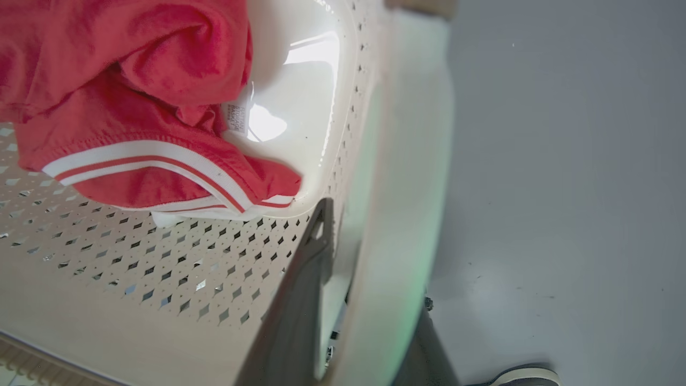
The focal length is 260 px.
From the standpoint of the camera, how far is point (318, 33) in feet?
0.631

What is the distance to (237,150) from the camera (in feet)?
0.680

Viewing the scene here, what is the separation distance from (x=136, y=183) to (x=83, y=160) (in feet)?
0.103

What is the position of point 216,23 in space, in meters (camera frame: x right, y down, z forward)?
(-0.075, -0.100, 0.156)

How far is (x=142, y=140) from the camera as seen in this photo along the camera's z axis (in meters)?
0.171

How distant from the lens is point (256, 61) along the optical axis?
20.2 cm

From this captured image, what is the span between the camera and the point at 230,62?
169 mm

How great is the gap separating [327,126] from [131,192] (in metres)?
0.150

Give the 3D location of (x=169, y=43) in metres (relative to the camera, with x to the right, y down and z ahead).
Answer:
(-0.103, -0.088, 0.154)

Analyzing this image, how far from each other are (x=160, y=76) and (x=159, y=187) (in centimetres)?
7.7

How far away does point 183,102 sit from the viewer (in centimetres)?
17.2

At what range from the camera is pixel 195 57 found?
0.537 feet

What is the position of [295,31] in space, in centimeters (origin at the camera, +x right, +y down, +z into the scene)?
(-3.4, -11.7, 19.2)

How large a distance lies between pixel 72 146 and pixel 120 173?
0.029 metres

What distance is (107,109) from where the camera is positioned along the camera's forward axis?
0.160 m

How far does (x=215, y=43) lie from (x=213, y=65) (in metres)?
0.013

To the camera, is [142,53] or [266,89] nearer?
[142,53]

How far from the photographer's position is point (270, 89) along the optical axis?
211 mm

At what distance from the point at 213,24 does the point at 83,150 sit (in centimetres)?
11.1

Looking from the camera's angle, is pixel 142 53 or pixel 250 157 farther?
pixel 250 157

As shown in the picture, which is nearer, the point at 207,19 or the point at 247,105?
the point at 207,19
